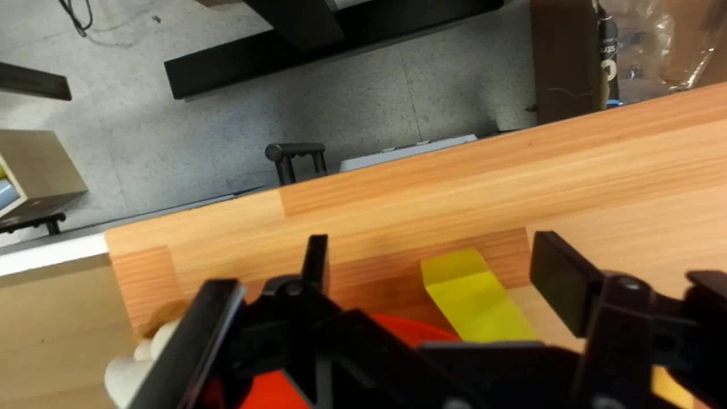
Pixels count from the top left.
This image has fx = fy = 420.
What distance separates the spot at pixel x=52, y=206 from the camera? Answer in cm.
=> Close to 83 cm.
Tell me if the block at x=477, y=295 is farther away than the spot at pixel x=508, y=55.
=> No.
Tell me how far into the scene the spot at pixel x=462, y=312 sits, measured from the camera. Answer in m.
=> Close to 0.18 m.
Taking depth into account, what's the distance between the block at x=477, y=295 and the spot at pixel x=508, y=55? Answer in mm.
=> roughly 697 mm
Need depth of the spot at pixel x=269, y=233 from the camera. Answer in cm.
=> That's 22 cm.
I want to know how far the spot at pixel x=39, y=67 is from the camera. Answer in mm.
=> Estimated at 848 mm.
